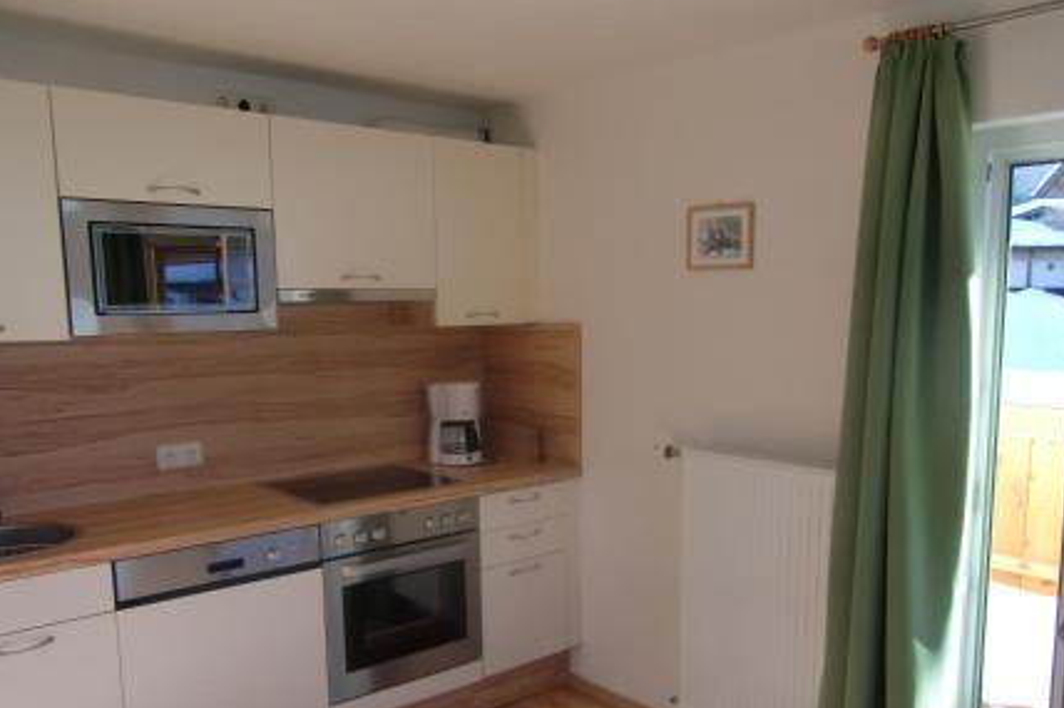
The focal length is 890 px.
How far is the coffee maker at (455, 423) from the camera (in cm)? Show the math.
Opposite edges: (453, 381), (456, 466)
Physical size: about 34.0 cm
Apparent size = sqrt((456 - 453)^2 + (466 - 381)^2) = 85 px
Distance = focal length * physical size / apparent size = 890 * 34.0 / 85 = 356.0 cm
